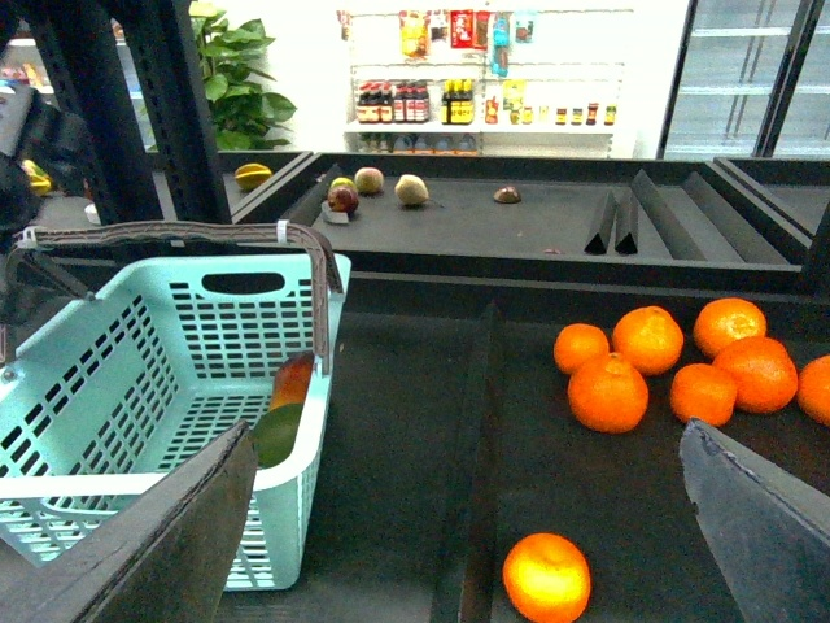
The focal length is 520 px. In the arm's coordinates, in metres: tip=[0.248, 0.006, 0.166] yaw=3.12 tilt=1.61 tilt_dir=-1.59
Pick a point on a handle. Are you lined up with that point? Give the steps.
Handle: pixel (315, 245)
Spot straight below the gripper: below the picture
Gap right in the picture ≈ -0.104 m
Gap up in the picture ≈ 0.372 m
Picture right, in the arm's axes = (cos(yaw), sin(yaw)) = (cos(3.12), sin(3.12)) = (-1.000, 0.022)
Picture up, in the arm's axes = (-sin(yaw), cos(yaw)) = (-0.022, -1.000)
Move = gap right × picture right + gap up × picture up = -0.104 × (-1.000, 0.022) + 0.372 × (-0.022, -1.000) = (0.096, -0.374) m
Target = tip + move = (0.248, 0.006) + (0.096, -0.374) = (0.344, -0.368) m
Distance to move = √(0.096² + (-0.374)²) = 0.386 m
Lined up (within 0.02 m)? 0.386 ≥ 0.02, so no
